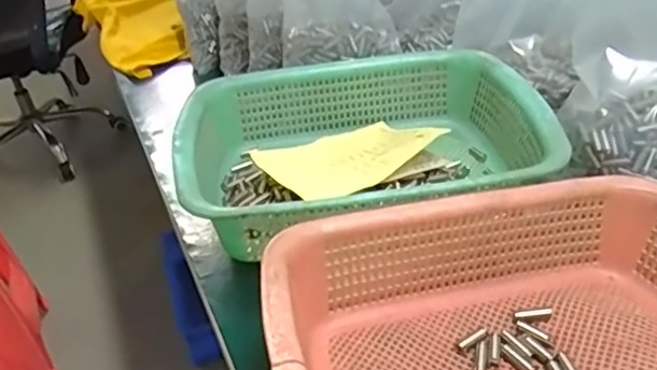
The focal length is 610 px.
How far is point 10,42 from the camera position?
1960 millimetres

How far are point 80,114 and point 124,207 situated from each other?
66.4 cm

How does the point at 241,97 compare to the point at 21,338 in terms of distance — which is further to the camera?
the point at 21,338

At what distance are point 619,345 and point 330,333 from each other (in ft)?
0.61

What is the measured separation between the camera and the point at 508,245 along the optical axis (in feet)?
1.42

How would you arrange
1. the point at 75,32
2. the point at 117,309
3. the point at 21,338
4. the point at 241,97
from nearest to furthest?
the point at 241,97, the point at 21,338, the point at 117,309, the point at 75,32

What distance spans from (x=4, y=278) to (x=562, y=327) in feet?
4.72

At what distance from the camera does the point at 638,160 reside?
46.6cm

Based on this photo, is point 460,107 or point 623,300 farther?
point 460,107

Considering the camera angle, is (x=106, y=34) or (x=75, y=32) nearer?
(x=106, y=34)

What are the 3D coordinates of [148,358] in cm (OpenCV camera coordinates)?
(-42.0, 40.5, 142.2)

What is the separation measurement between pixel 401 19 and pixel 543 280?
0.36 metres

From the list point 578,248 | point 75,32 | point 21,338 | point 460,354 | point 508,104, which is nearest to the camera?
point 460,354

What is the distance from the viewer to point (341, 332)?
16.03 inches

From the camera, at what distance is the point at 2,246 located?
1495mm

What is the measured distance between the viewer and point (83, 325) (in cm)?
156.1

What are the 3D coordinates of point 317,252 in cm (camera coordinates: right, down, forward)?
(-0.7, 4.3, 39.4)

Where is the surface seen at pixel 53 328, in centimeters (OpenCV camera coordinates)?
(-69.9, 36.5, 155.0)

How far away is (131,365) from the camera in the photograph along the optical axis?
1.44 metres

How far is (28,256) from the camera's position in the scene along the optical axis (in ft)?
5.86

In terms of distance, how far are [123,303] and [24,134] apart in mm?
985

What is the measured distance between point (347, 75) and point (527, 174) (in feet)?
0.74

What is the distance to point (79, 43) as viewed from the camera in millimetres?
2212
